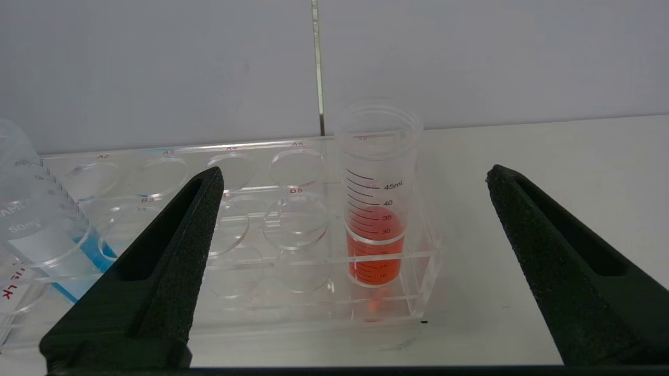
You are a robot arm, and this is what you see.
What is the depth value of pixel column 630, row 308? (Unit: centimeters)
Approx. 6.3 cm.

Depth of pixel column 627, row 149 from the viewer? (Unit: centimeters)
Approx. 30.2 cm.

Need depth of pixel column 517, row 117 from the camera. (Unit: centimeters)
Approx. 31.8 cm.

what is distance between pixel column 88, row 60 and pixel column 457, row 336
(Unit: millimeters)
Approx. 323 mm.

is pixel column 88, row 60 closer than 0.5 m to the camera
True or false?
True.

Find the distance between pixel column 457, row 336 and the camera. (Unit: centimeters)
Approx. 19.3 cm.

